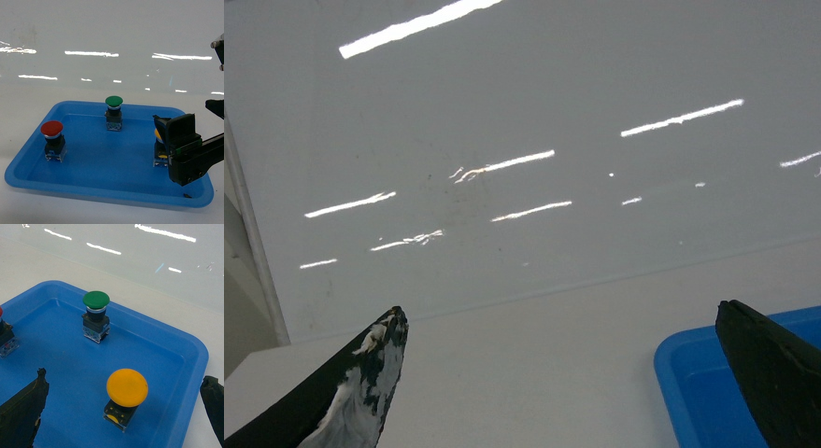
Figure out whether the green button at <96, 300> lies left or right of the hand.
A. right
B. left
B
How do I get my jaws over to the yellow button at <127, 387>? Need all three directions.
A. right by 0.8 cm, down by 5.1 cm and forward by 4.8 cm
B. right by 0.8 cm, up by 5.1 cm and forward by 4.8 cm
A
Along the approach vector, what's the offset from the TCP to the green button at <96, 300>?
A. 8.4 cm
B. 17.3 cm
B
